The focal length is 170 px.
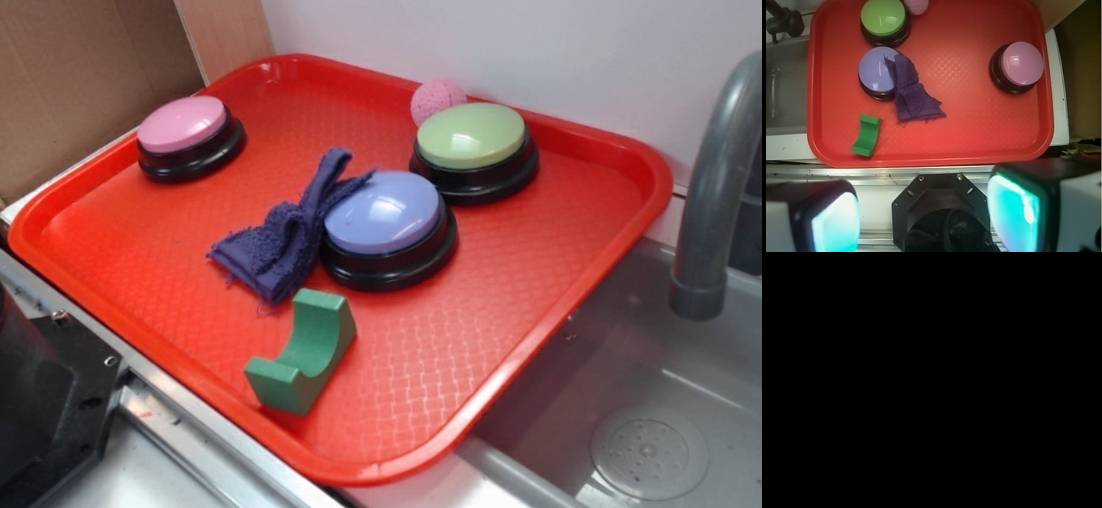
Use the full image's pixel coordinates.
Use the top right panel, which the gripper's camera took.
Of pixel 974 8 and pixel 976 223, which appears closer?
pixel 976 223

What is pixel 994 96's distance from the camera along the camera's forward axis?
29.1cm

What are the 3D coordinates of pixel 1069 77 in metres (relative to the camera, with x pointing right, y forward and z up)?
(0.266, 0.296, 0.094)

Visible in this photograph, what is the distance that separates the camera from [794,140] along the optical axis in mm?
277

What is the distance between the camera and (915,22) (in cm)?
29.3

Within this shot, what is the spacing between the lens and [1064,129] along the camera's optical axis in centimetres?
29.6

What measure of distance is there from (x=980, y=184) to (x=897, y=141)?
15.1cm

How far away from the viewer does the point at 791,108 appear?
28.0cm

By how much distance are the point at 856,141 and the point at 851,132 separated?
0.079 ft

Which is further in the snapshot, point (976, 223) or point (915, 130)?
point (915, 130)

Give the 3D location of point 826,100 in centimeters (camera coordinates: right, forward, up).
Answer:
(-16.5, 28.2, 4.7)

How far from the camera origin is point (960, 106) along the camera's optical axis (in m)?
0.29

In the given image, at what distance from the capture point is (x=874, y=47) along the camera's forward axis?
0.945 ft

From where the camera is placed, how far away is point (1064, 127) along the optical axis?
0.971ft

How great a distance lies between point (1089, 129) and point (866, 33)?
41.6 cm

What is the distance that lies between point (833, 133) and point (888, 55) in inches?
6.03

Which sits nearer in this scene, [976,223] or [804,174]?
[976,223]

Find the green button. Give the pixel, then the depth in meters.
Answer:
(884,17), 0.258 meters
